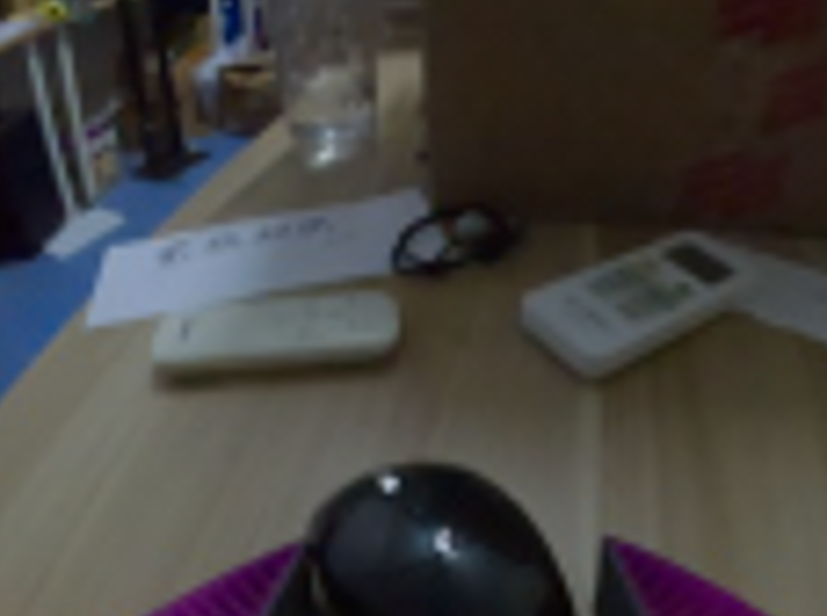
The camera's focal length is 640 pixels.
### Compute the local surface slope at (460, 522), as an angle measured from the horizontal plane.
9 degrees

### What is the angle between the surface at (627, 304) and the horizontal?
1 degree

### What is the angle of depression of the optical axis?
36 degrees

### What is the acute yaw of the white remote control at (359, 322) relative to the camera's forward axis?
87 degrees

